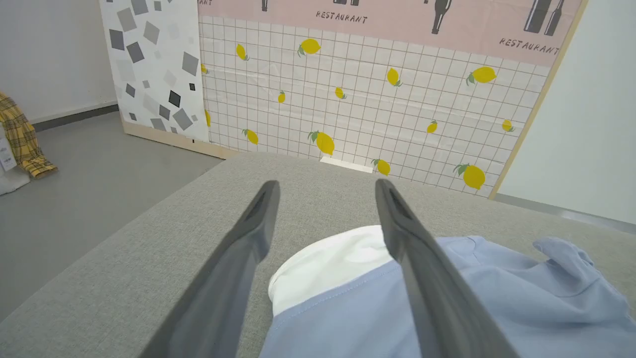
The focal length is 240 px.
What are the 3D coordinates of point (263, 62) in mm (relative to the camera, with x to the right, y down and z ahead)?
(-215, -458, 931)

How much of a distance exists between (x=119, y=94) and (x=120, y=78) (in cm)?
8.7

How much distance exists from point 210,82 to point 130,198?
56.9 cm

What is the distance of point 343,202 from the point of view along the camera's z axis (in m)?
0.38

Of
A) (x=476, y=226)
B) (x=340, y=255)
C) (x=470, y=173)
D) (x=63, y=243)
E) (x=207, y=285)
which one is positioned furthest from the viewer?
(x=470, y=173)

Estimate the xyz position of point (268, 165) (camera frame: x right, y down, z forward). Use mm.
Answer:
(-97, -29, 481)

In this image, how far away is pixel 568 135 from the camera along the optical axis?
0.91 metres

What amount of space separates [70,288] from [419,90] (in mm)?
951

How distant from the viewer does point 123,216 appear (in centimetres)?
82.6

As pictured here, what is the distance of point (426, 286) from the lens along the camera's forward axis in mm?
63

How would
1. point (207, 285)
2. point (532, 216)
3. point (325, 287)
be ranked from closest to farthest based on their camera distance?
point (207, 285) < point (325, 287) < point (532, 216)

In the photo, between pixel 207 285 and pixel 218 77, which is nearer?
pixel 207 285

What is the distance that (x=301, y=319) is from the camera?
22.0cm

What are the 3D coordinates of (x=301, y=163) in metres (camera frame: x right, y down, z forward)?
(-0.033, -0.033, 0.495)

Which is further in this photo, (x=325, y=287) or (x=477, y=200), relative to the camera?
(x=477, y=200)

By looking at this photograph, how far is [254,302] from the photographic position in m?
0.23

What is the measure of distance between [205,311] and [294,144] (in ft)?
3.36

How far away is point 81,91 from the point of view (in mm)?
1377

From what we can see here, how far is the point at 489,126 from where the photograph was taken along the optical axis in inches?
32.50

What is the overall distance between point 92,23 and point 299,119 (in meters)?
1.44

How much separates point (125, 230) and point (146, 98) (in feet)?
3.80

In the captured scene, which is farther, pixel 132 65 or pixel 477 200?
pixel 132 65

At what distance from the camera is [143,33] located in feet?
3.29
